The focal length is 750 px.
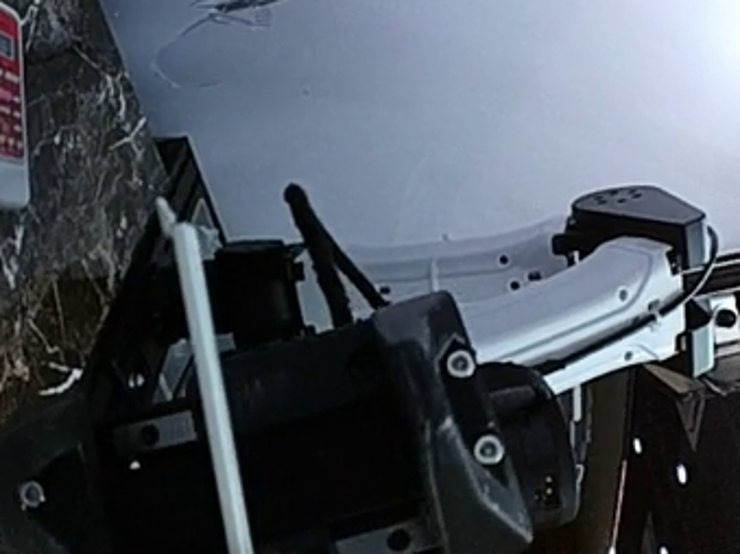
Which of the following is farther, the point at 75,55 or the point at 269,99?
the point at 269,99

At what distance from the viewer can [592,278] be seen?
0.381 meters

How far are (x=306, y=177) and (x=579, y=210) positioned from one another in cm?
39.8

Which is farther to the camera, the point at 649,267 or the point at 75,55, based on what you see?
the point at 75,55

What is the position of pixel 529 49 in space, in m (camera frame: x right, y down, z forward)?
(0.160, -0.216, 0.699)

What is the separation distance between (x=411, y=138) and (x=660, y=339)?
43.1cm

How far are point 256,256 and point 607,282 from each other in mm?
269

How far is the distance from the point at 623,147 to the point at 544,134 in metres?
0.091

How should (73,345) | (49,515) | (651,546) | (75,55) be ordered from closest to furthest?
(49,515), (73,345), (75,55), (651,546)

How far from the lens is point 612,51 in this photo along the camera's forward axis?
0.697m

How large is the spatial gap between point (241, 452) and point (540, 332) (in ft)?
0.674

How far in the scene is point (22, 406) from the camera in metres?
0.412

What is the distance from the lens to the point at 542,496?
0.262 metres

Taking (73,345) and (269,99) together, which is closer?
(73,345)

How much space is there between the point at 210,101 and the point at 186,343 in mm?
257

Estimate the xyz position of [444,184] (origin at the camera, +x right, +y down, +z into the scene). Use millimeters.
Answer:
(80, -98, 803)

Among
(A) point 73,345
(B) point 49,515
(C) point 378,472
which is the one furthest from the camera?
(A) point 73,345

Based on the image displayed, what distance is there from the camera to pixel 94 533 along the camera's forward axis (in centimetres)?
16.4

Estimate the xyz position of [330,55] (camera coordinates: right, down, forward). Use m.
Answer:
(-0.036, -0.214, 0.706)

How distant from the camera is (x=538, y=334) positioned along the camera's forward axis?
0.356 m

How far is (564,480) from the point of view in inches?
10.21

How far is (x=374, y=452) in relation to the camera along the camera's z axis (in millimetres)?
191

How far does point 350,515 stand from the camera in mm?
188
